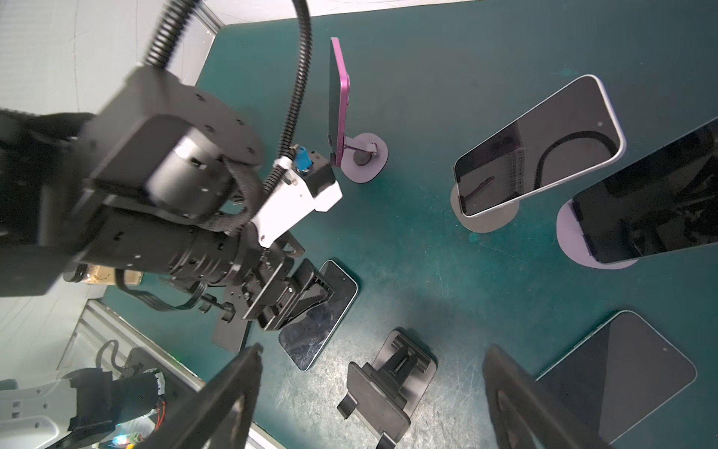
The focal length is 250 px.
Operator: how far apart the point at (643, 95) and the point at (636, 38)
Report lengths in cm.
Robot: 8.6
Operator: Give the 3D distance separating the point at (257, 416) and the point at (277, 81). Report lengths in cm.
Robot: 60.2
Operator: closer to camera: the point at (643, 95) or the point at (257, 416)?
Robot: point at (643, 95)
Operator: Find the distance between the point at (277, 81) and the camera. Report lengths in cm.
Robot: 57.0
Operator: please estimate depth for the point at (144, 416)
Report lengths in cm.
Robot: 43.0
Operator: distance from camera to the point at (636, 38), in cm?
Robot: 34.0
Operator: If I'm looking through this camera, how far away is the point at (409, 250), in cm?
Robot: 37.0
